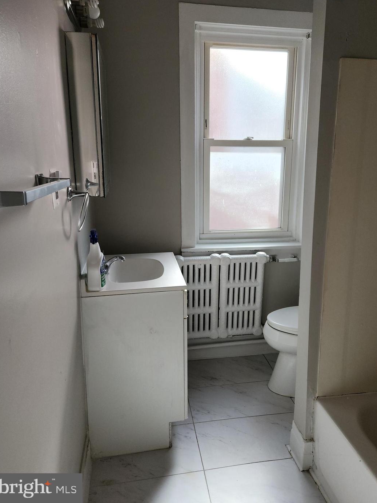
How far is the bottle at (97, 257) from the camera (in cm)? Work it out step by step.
Endpoints: (95, 230), (95, 291)
Real size ≈ 26.9 cm
Size in pixels = 291 − 230 = 61 px
Focal length ≈ 370 px
Distance from the camera = focal length × real size ÷ size in pixels = 370 × 26.9 ÷ 61 = 163.2 cm
